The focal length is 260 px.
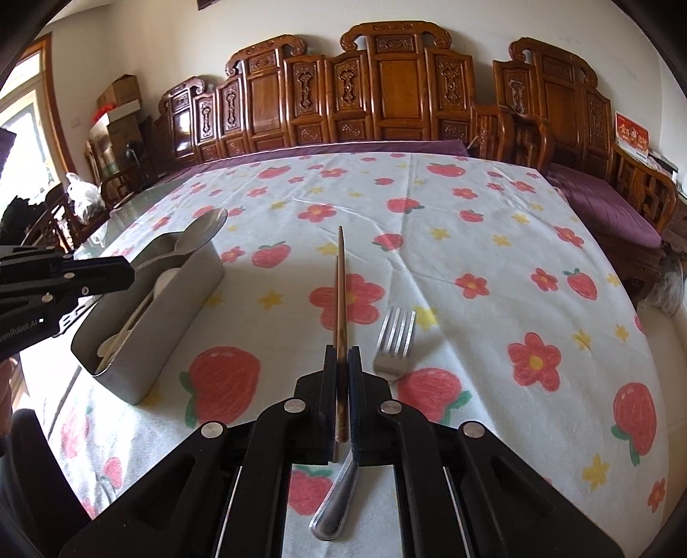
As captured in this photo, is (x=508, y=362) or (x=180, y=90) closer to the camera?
(x=508, y=362)

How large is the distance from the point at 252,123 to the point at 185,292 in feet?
4.55

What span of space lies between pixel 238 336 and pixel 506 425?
0.769 ft

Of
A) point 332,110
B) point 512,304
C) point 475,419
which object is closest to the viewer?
point 475,419

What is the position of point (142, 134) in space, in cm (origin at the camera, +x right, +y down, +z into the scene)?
(-157.6, -122.8, 136.0)

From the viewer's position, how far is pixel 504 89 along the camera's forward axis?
76.2 centimetres

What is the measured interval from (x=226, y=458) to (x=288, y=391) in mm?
129

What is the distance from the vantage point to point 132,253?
407 millimetres

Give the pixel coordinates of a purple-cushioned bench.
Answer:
(601, 206)

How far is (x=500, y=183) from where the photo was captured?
40.5 centimetres

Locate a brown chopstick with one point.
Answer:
[340,275]

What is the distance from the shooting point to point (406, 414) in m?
0.08

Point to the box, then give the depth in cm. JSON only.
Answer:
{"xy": [172, 296], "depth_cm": 22.0}

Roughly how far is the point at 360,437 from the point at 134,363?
217 millimetres

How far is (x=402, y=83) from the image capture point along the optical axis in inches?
35.78

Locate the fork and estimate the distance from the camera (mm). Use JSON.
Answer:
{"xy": [393, 339], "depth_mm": 207}

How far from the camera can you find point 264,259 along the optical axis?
31.3cm

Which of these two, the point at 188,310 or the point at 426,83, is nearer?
the point at 188,310

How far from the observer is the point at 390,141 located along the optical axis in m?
1.04

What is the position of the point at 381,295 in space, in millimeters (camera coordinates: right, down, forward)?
(37, 5, 246)

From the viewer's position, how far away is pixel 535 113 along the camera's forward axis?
0.76m
